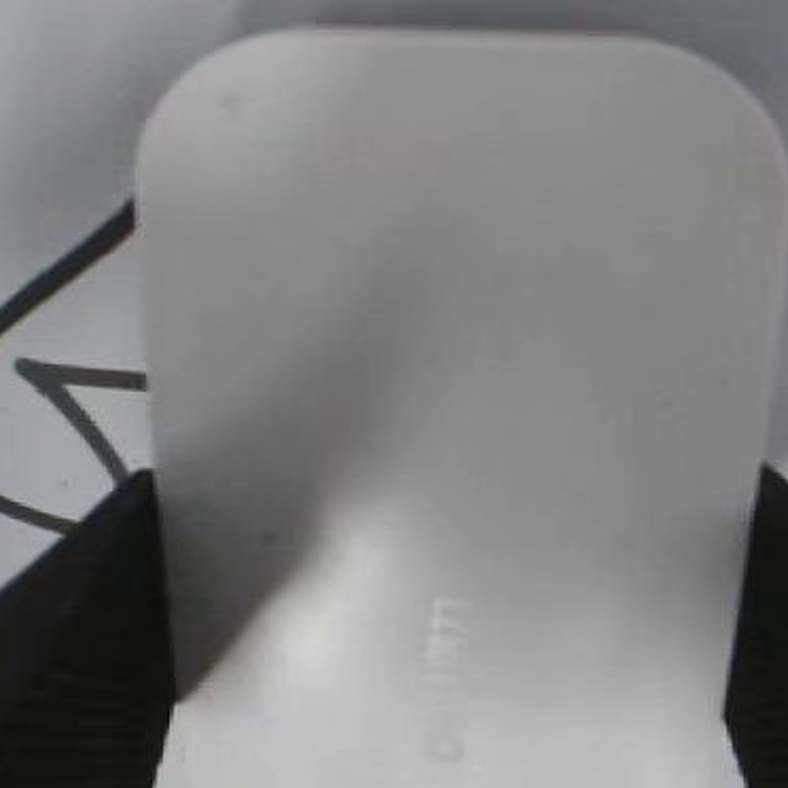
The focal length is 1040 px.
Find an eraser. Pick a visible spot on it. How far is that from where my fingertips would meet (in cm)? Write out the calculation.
Where the fingertips would meet: at (445, 535), depth ≈ 12.1 cm
Eraser: at (452, 380), depth ≈ 10.2 cm
Forward = object depth - fingertip depth = 10.2 - 12.1 = -1.9 cm
Right of the fingertips ≈ 0.1 cm
Down from the fingertips ≈ -1.9 cm
Straight-line distance = √(forward² + right² + down²) = √((-1.9)² + 0.1² + (-1.9)²) = 2.7 cm
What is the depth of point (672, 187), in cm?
9.7
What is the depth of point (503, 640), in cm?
11.0
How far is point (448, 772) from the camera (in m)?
0.115
